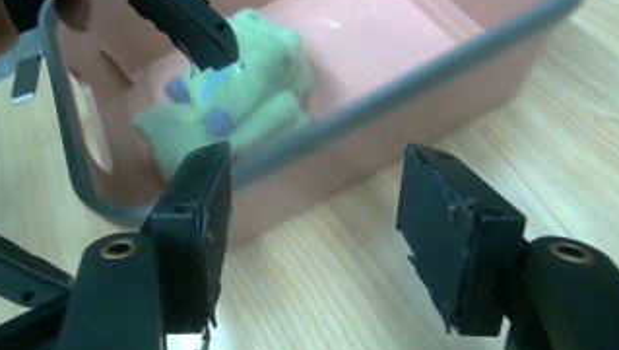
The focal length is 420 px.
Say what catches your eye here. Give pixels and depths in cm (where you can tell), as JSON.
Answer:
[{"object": "wooden table", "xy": [602, 150], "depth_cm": 24.8}, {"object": "pale green knit glove", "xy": [239, 102], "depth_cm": 25.1}, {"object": "pink tub", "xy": [486, 72]}]

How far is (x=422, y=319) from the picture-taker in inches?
8.66

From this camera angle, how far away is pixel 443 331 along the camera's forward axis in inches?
8.52

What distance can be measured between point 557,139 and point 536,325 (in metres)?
0.221

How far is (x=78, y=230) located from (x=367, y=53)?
0.764ft

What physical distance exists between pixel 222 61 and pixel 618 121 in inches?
9.20

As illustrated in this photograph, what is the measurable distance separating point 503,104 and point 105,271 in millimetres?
263

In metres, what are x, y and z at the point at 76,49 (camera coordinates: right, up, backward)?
(-0.153, 0.082, -0.261)

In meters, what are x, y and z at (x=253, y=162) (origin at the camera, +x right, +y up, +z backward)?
(-0.024, 0.005, -0.174)

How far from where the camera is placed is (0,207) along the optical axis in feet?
0.946

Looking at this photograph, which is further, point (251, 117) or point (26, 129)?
point (26, 129)

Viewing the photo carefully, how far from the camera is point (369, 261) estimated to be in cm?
23.7

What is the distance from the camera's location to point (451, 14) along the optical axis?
0.304 m

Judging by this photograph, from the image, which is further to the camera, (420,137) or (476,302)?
(420,137)

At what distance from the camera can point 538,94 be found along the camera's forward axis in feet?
0.885

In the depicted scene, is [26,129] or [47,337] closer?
[47,337]

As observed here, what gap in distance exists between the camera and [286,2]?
0.335 m

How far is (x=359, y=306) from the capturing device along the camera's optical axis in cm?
22.7
